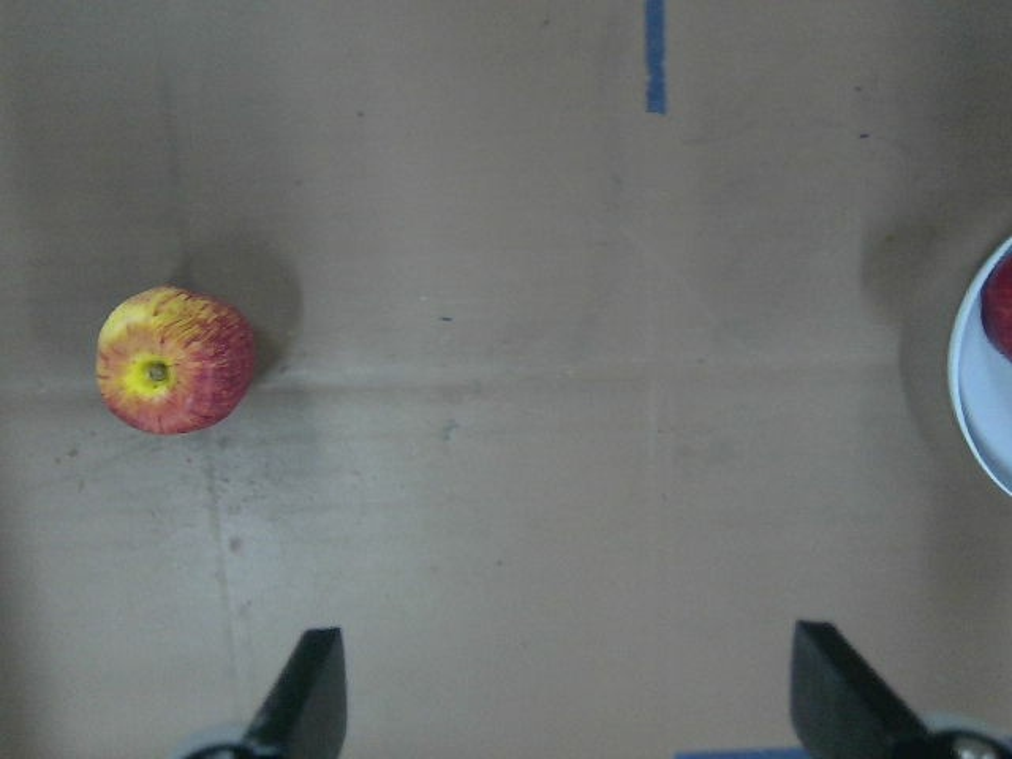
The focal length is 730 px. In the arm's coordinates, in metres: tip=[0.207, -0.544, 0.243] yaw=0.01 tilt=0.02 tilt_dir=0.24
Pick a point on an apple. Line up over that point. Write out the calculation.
Apple: at (174, 364)
Going straight down, the gripper lands at: (526, 442)
Error right in the image ≈ -0.160 m
Error up in the image ≈ 0.053 m
Image right, in the arm's axes = (cos(yaw), sin(yaw)) = (cos(0.01), sin(0.01)) = (1.000, 0.010)
Image up, in the arm's axes = (-sin(yaw), cos(yaw)) = (-0.010, 1.000)
Move = error right · image right + error up · image up = -0.160 · (1.000, 0.010) + 0.053 · (-0.010, 1.000) = (-0.161, 0.051) m
Target = tip + move = (0.207, -0.544) + (-0.161, 0.051) = (0.046, -0.493) m
Length of the move = √((-0.161)² + 0.051²) = 0.169 m
Lined up before the move (within 0.02 m)? 0.169 ≥ 0.02, so no
